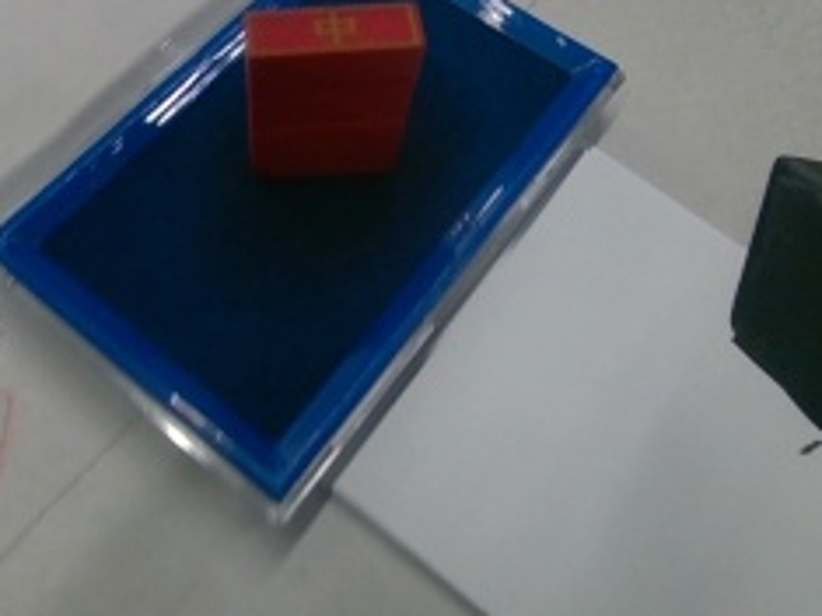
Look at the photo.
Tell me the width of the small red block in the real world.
1.2 inches
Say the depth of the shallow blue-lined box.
6.3 inches
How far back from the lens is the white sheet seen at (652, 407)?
6.5 inches
